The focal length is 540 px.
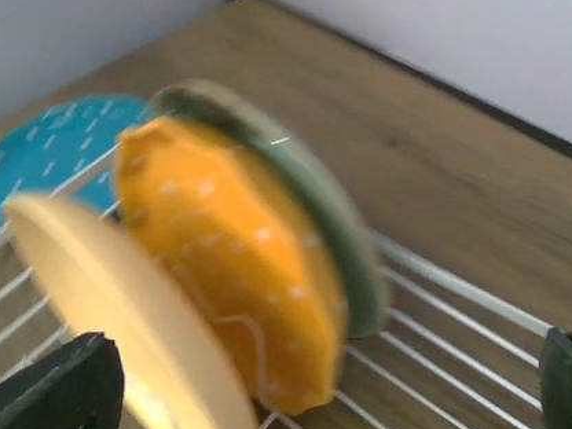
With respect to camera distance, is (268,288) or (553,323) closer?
(268,288)

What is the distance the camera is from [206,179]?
29.7cm

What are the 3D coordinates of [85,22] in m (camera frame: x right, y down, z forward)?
(-0.272, -0.261, 0.726)

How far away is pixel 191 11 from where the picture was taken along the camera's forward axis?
32.10 inches

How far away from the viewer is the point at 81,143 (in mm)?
588

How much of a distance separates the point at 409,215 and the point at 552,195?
12.5 centimetres

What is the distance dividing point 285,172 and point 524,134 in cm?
33.6

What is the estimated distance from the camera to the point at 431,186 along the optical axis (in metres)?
0.477

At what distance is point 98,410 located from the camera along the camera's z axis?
9.0 centimetres

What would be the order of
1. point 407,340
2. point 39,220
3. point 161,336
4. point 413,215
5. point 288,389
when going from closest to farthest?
1. point 161,336
2. point 39,220
3. point 288,389
4. point 407,340
5. point 413,215

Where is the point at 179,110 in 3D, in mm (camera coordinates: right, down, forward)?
(-59, -58, 298)

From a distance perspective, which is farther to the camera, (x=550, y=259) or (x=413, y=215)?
(x=413, y=215)

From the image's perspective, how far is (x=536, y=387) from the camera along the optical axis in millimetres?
352

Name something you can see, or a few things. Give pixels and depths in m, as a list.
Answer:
- sage green plate (345, 234): 0.268 m

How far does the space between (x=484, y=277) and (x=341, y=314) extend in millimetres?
180

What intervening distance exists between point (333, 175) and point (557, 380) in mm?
423

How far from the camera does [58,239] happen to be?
0.763ft

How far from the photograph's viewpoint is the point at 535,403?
0.344 meters
